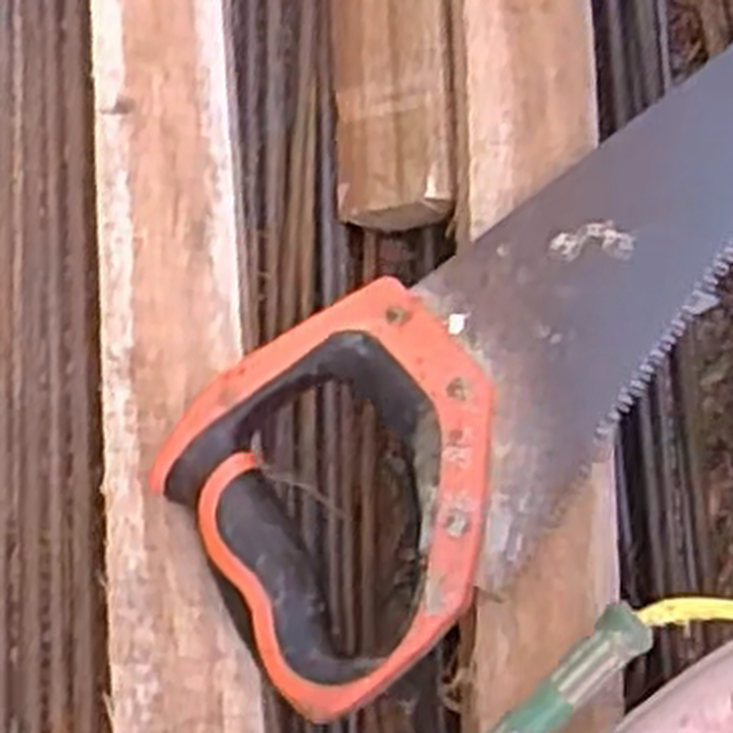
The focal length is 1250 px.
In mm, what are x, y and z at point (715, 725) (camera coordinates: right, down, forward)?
(97, 100, 343)

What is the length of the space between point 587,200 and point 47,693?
309 millimetres

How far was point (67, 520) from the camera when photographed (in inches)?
22.45

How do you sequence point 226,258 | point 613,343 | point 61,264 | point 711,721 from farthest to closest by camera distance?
point 61,264 > point 226,258 > point 613,343 > point 711,721

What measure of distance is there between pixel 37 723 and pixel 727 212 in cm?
35.8

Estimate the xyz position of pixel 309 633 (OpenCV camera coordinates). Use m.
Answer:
(-0.020, 0.097, 0.465)

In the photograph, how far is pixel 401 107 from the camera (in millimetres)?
548

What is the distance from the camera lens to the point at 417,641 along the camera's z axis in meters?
0.459

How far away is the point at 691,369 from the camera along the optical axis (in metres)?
0.573

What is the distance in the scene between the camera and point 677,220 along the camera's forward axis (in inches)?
19.11

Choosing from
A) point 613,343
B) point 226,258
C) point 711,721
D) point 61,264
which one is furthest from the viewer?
point 61,264

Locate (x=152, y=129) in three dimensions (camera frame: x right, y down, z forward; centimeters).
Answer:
(-9.2, -10.3, 54.9)

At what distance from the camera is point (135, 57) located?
1.800 feet

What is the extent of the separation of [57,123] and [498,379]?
263 mm

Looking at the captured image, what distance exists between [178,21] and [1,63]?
11.8cm

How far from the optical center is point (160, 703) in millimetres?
499

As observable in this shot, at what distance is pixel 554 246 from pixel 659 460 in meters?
0.116

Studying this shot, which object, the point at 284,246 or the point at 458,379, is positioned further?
the point at 284,246

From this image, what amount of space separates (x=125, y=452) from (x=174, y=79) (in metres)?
0.165

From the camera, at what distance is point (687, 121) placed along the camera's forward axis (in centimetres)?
49.4

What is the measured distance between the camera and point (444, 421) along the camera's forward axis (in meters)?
0.475

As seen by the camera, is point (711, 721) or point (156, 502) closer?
point (711, 721)

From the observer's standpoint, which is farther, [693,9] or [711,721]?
[693,9]
